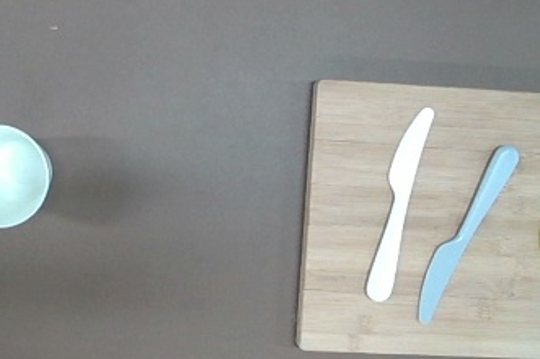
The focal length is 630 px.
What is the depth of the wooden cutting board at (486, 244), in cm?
56.1
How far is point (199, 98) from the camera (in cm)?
54.9
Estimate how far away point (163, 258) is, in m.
0.56
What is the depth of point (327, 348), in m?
0.56
